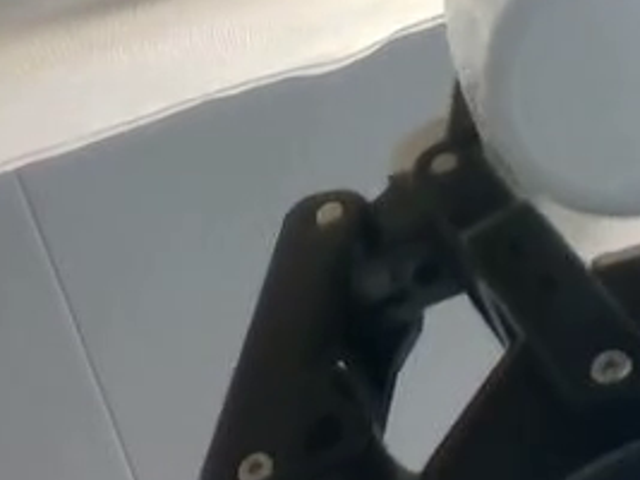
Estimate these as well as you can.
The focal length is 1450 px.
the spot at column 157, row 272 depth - 1.192 m
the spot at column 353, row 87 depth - 1.181 m
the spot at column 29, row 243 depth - 1.183 m
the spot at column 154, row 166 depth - 1.183 m
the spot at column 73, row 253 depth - 1.186 m
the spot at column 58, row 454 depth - 1.198 m
